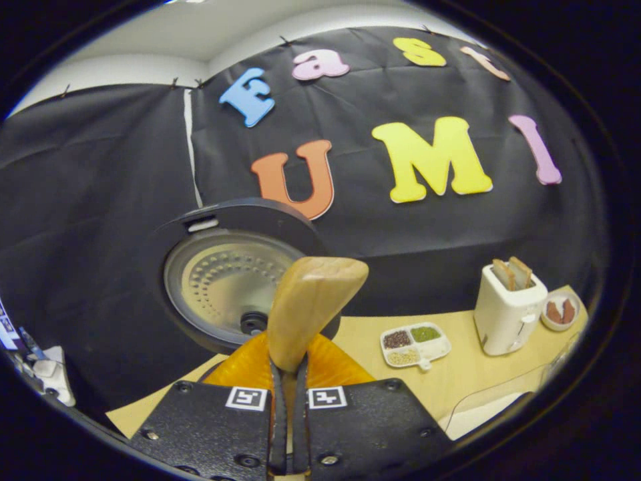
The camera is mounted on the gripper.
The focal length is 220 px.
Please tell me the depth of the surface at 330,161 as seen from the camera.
68.6 cm
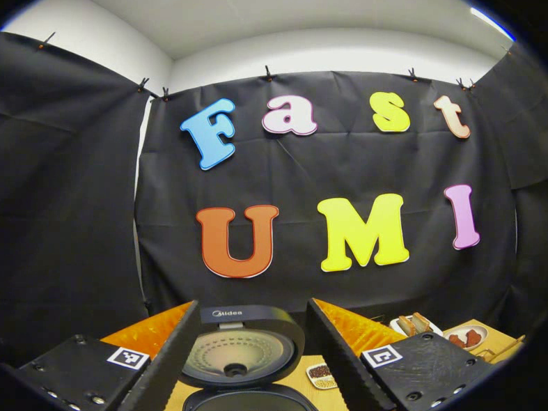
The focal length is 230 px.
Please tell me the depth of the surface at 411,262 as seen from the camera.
65.9 cm
